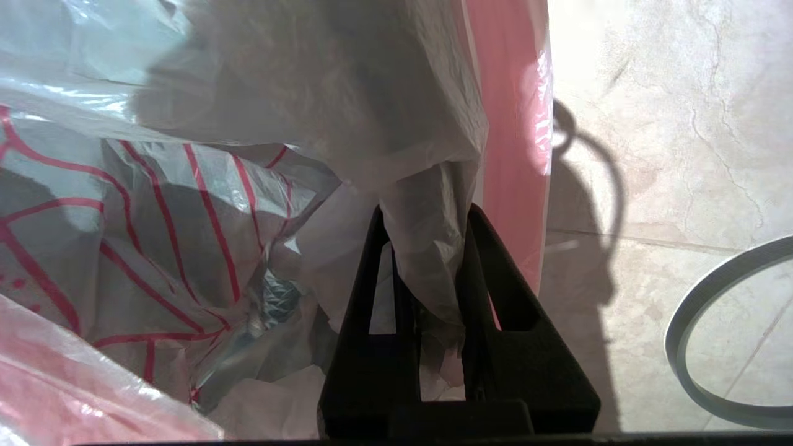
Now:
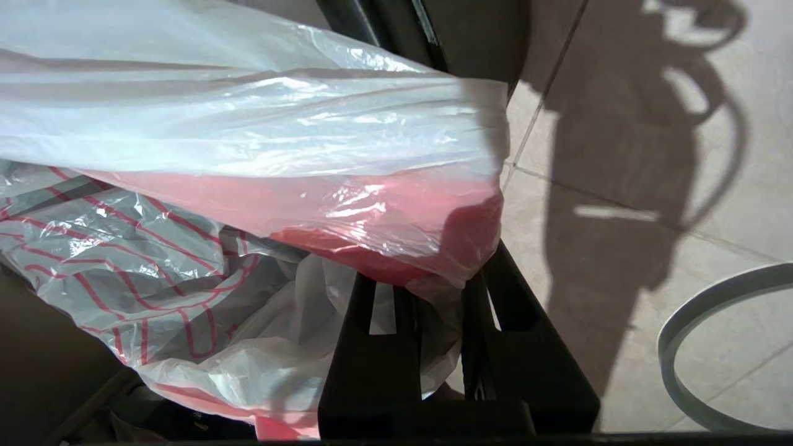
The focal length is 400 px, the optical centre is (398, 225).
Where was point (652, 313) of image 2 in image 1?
[652, 324]
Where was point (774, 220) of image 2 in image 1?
[725, 218]
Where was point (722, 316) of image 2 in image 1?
[711, 311]
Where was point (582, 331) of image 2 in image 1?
[595, 359]
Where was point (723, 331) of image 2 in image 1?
[717, 325]
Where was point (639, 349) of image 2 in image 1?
[651, 362]
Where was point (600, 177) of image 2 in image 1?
[574, 214]
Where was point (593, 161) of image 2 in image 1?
[565, 202]
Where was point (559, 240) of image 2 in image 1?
[553, 278]
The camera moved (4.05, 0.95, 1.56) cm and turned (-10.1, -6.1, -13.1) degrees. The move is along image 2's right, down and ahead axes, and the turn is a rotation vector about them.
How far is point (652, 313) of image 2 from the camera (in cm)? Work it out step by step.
Same point in image 1: (652, 324)
Lens distortion: small
With the camera's turn undone = (652, 324) rotated by (10.1, 6.1, 13.1) degrees = (681, 318)
Disparity in x = 681 - 652 = 29 px
Pixels from centre = 681 - 398 = 283 px
Depth = (focal length * move right - pixels from centre * move ahead) / disparity = (400 * 4.05 - 283 * 1.56) / 29 = (1620 - 441.48) / 29 = 1178.52 / 29 = 40.6 cm
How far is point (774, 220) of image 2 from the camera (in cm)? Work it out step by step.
Same point in image 1: (725, 218)
Lens distortion: small
With the camera's turn undone = (725, 218) rotated by (10.1, 6.1, 13.1) degrees = (804, 231)
Disparity in x = 804 - 774 = 30 px
Pixels from centre = 804 - 398 = 406 px
Depth = (focal length * move right - pixels from centre * move ahead) / disparity = (400 * 4.05 - 406 * 1.56) / 30 = (1620 - 633.36) / 30 = 986.64 / 30 = 32.9 cm
